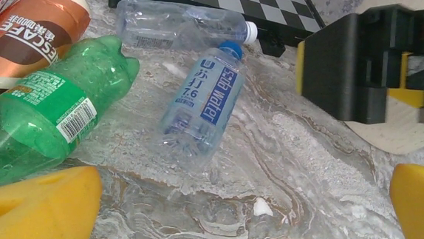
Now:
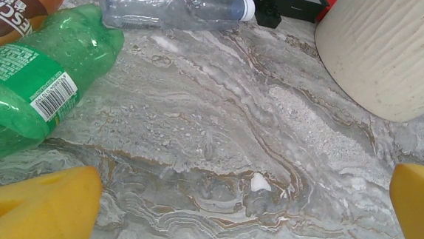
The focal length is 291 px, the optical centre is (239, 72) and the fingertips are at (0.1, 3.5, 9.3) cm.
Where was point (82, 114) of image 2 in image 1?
[98, 136]
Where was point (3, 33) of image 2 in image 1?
[33, 61]
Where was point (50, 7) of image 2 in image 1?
[74, 37]
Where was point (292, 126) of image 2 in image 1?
[294, 152]
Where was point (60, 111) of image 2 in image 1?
[81, 133]
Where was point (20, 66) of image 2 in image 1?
[49, 91]
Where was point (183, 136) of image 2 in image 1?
[190, 160]
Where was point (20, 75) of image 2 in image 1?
[49, 100]
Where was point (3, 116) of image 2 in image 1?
[28, 137]
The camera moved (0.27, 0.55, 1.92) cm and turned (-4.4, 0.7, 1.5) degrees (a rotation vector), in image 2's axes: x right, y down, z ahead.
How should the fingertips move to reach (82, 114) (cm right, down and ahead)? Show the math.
In image 1: (98, 136)
Lens distortion: small
Corrected for the turn = (98, 136) rotated by (4.4, -0.7, -1.5) degrees = (97, 117)
Shift in x = 97 - 82 = 15 px
Pixels from centre = 97 - 239 = -142 px
Depth = (focal length · move right - pixels from centre · move ahead) / shift = (291 · 0.27 - (-142) · 1.92) / 15 = (78.57 - (-272.64)) / 15 = 351.21 / 15 = 23.4 cm
Right of the camera = (x - centre x) · depth / focal length = (82 - 239) · 23.4 / 291 = -12.6 cm
Down from the camera = (y - centre y) · depth / focal length = (114 - 72) · 23.4 / 291 = 3.4 cm
Offset = (right, down, depth) - fingertips = (-12.6, 3.4, 23.4) - (0.1, 3.5, 9.3) = (-12.7, -0.1, 14.1) cm
Would the fingertips close on that exact spot? no
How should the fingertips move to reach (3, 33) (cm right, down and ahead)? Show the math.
In image 1: (33, 61)
Lens distortion: small
Corrected for the turn = (33, 61) rotated by (4.4, -0.7, -1.5) degrees = (26, 44)
Shift in x = 26 - 3 = 23 px
Pixels from centre = 26 - 239 = -213 px
Depth = (focal length · move right - pixels from centre · move ahead) / shift = (291 · 0.27 - (-213) · 1.92) / 23 = (78.57 - (-408.96)) / 23 = 487.53 / 23 = 21.2 cm
Right of the camera ≈ -17.5 cm
Down from the camera ≈ -2.9 cm
Offset = (right, down, depth) - fingertips = (-17.5, -2.9, 21.2) - (0.1, 3.5, 9.3) = (-17.6, -6.4, 11.9) cm
Would the fingertips close on that exact spot? no
